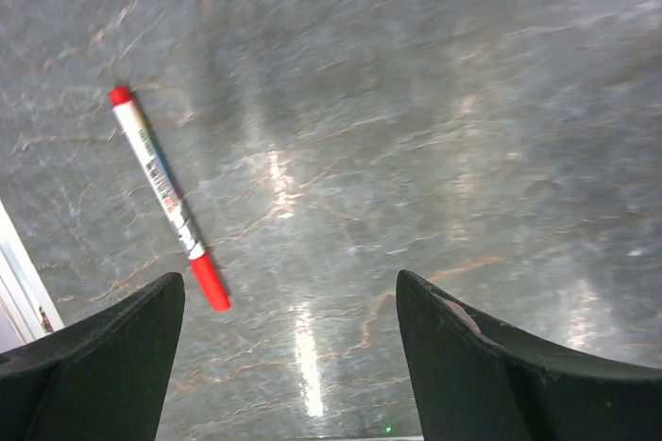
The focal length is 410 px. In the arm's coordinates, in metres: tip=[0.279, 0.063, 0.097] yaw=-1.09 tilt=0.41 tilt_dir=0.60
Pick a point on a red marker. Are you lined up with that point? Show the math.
Red marker: pixel (165, 194)
Where the gripper would land: (297, 189)
Error right in the picture: about -0.071 m
Error up in the picture: about 0.001 m
Picture right, in the arm's axes = (cos(yaw), sin(yaw)) = (cos(-1.09), sin(-1.09)) = (0.462, -0.887)
Picture up, in the arm's axes = (-sin(yaw), cos(yaw)) = (0.887, 0.462)
Move = error right * picture right + error up * picture up = -0.071 * (0.462, -0.887) + 0.001 * (0.887, 0.462) = (-0.032, 0.063) m
Goal = tip + move = (0.279, 0.063) + (-0.032, 0.063) = (0.247, 0.126) m
Length of the move = sqrt((-0.032)^2 + 0.063^2) = 0.071 m
Lined up (within 0.02 m)? 0.071 >= 0.02, so no
